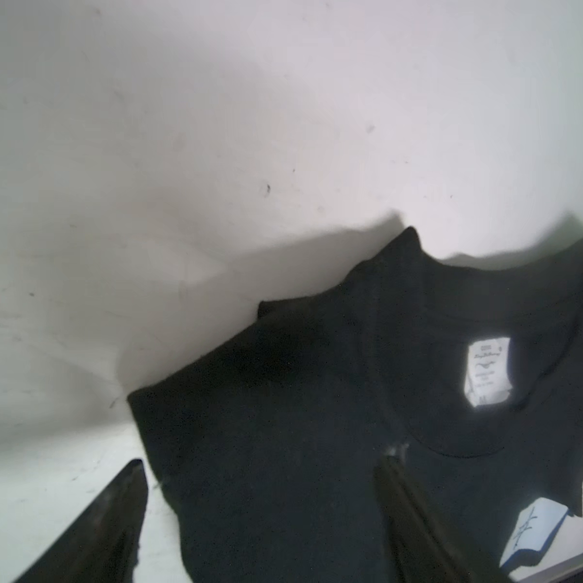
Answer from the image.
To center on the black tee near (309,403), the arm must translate right.
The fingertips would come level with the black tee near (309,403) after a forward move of 3.1 cm.
